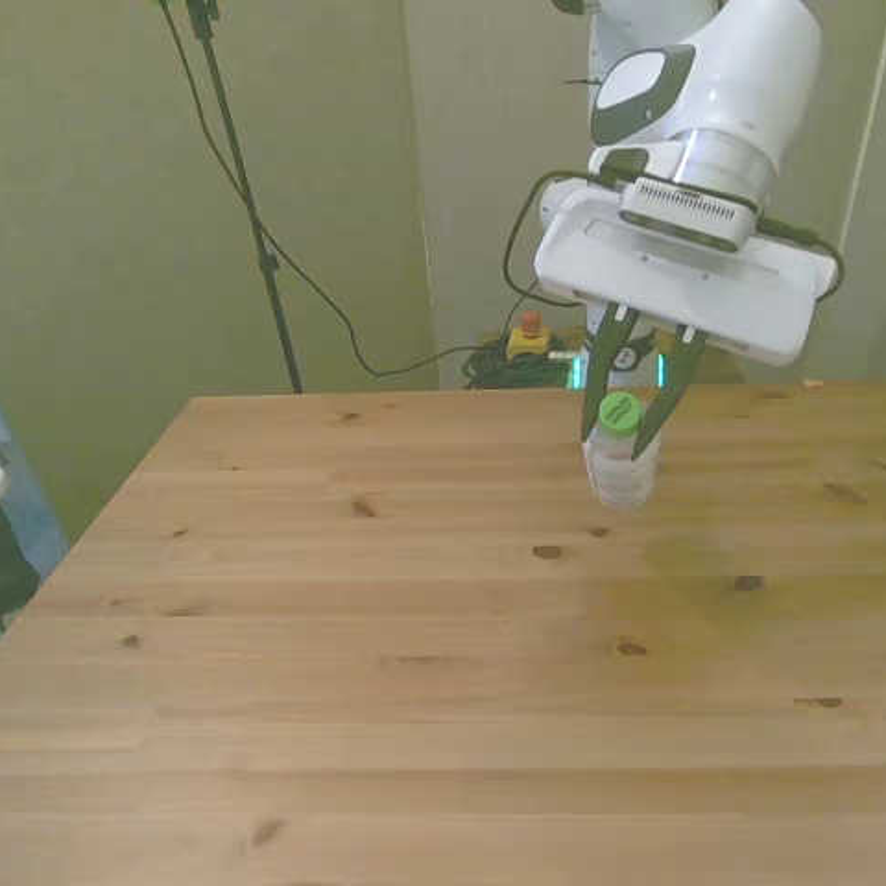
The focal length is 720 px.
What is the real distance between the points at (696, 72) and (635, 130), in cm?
5.8
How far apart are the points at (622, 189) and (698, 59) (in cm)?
11.3
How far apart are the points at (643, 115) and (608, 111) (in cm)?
3.4
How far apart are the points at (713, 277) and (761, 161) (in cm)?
8.5
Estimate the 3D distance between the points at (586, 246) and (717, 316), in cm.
10.8
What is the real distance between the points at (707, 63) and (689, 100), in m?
0.03
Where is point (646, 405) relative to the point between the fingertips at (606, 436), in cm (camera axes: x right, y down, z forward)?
2.7, -2.2, -1.4
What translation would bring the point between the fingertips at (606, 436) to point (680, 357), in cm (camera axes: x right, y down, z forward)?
5.0, -5.5, -1.3
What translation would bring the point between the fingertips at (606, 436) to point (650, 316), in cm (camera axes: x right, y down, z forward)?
3.5, -8.9, 2.0
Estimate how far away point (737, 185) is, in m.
0.49
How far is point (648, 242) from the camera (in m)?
0.52
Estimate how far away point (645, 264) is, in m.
0.52
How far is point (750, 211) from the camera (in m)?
0.50
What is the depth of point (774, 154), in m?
0.51
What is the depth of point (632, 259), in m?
0.52
